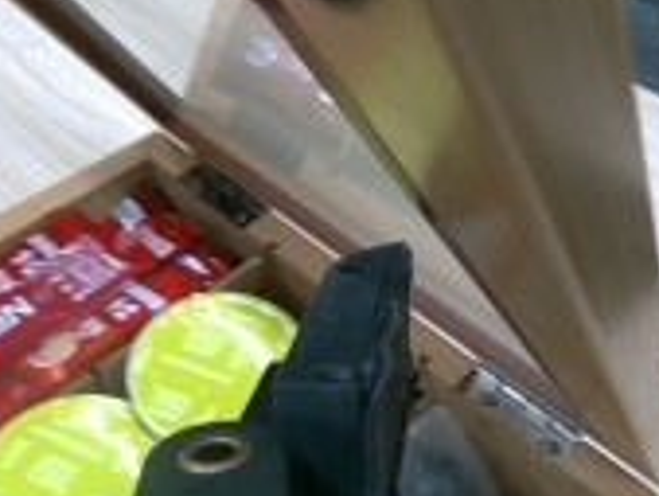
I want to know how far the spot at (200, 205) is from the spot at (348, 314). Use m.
0.241m
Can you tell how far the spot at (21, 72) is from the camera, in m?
0.505m
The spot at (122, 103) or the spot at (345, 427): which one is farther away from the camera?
the spot at (122, 103)
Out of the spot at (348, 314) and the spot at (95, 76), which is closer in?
the spot at (348, 314)
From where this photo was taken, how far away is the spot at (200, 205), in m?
0.319m
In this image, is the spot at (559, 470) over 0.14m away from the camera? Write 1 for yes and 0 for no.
1
